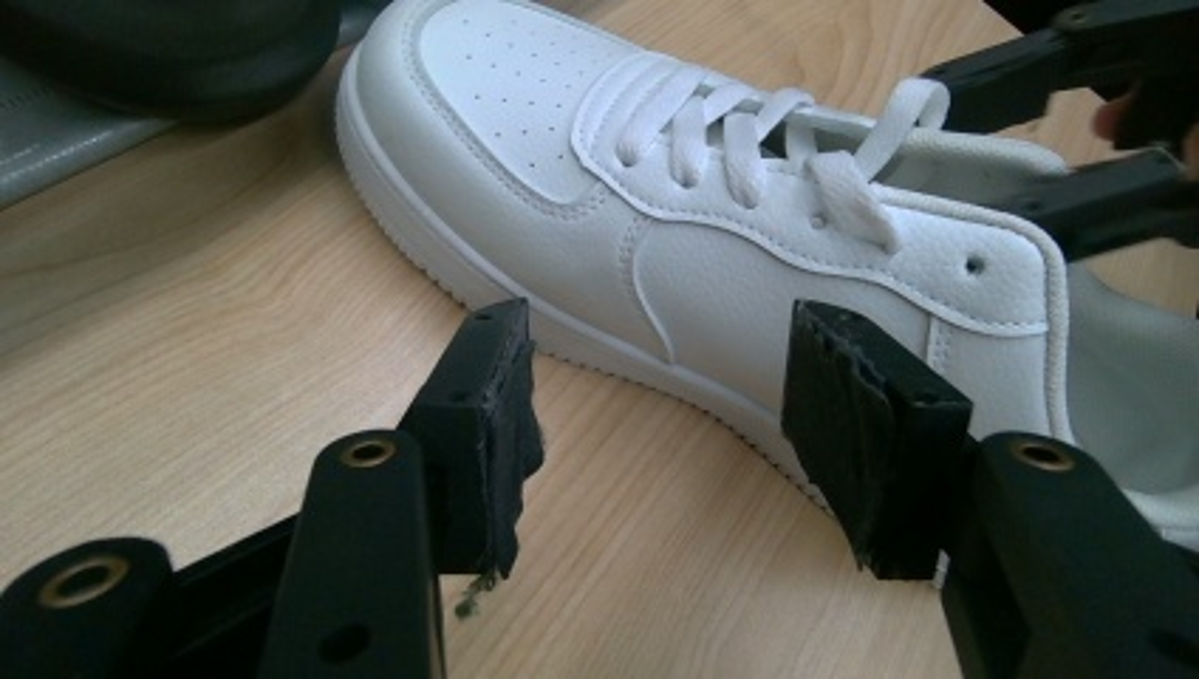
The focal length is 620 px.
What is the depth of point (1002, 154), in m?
0.14
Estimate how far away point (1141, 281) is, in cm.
33.2
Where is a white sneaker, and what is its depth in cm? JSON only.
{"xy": [572, 182], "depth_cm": 15.8}
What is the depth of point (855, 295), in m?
0.14
